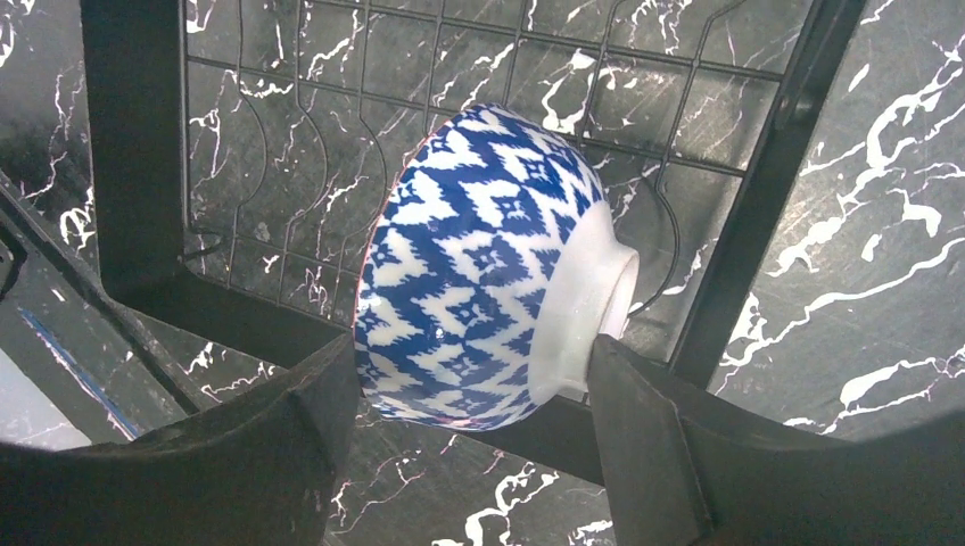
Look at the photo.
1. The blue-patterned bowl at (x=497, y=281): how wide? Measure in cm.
about 6.5 centimeters
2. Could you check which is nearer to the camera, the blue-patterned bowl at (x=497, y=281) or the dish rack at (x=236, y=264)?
the blue-patterned bowl
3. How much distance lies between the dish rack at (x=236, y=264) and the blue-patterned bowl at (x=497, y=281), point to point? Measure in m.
about 0.256 meters
